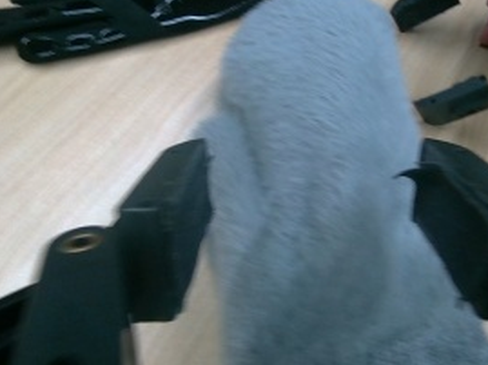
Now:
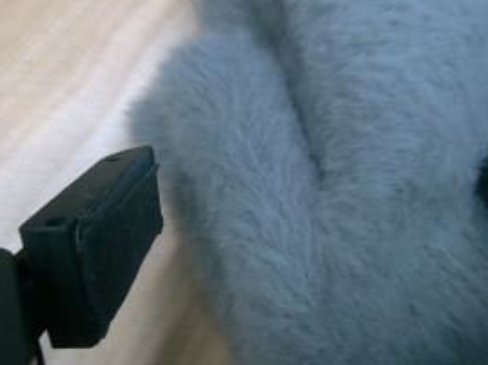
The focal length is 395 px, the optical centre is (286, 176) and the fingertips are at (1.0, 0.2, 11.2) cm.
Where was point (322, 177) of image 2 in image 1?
[276, 207]
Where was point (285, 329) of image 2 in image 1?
[260, 286]
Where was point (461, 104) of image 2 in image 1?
[359, 163]
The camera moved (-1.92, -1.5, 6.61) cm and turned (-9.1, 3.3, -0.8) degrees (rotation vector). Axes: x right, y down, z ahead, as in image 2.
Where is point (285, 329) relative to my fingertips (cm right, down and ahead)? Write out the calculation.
Match in image 1: (260, 286)
Lens distortion: small
Without the rotation = (260, 286) rotated by (9.1, -3.3, 0.8) degrees = (237, 221)
Shift in y = 221 − 329 = -108 px
Pixels from centre = 221 − 176 = 45 px
Depth = (focal length × move down − pixels from centre × move ahead) ÷ shift = (395 × (-1.5) − 45 × 6.61) ÷ (-108) = (-592.5 − 297.45) ÷ (-108) = -889.95 ÷ (-108) = 8.2 cm
Right of the camera = (x − centre x) × depth ÷ focal length = (285 − 286) × 8.2 ÷ 395 = 0.0 cm
Down from the camera = (y − centre y) × depth ÷ focal length = (329 − 176) × 8.2 ÷ 395 = 3.2 cm
From the fingertips = (right, down, depth) − fingertips = (0.0, 3.2, 8.2) − (1.0, 0.2, 11.2) = (-1.0, 3.0, -3.0) cm
If I closed now, would that point be between the fingertips? no
